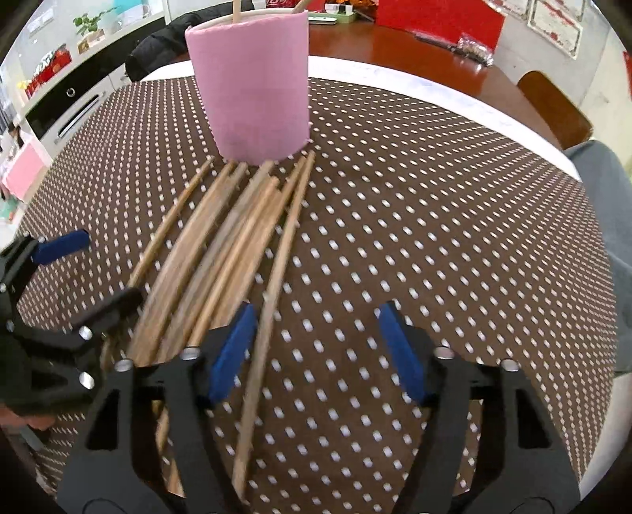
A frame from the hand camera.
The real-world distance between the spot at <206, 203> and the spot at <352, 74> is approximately 24.9 cm.
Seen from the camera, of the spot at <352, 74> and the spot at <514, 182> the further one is the spot at <352, 74>.
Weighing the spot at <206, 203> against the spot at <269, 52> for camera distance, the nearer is the spot at <269, 52>.
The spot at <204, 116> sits 21.6 cm from the camera.
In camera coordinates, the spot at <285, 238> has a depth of 14.2 cm.
